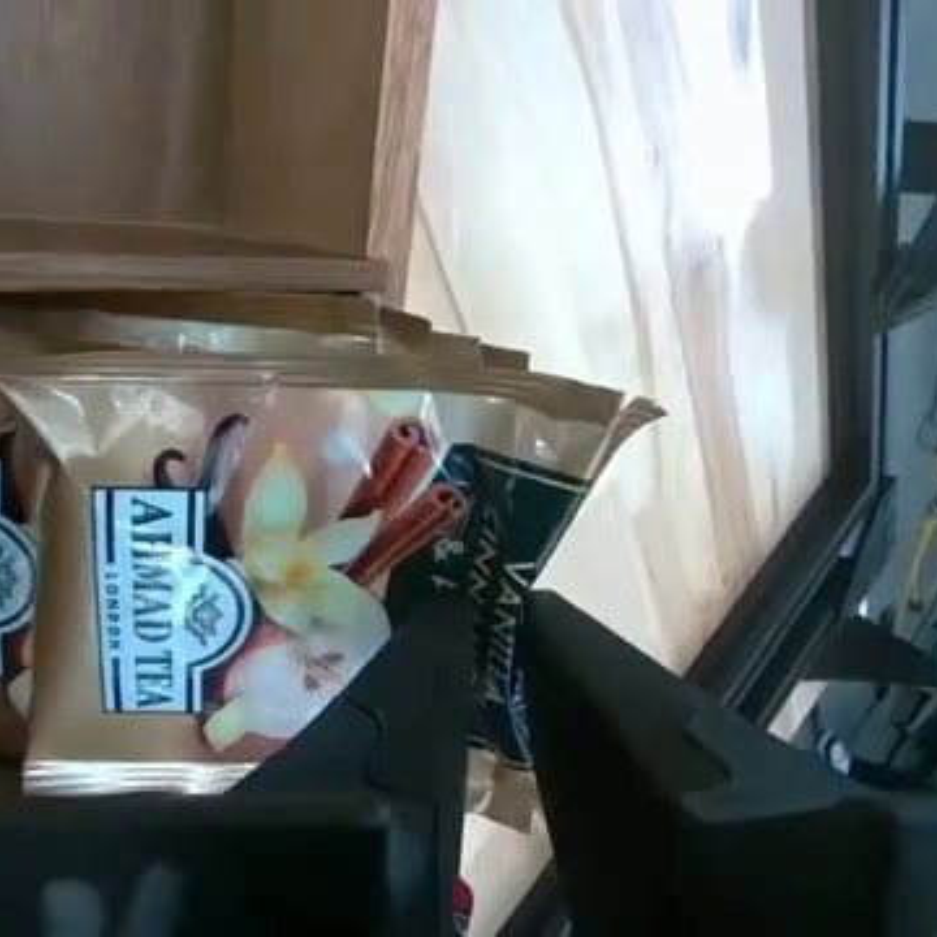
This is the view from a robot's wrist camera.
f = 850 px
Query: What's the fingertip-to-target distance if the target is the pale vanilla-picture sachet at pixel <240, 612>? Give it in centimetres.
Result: 3 centimetres
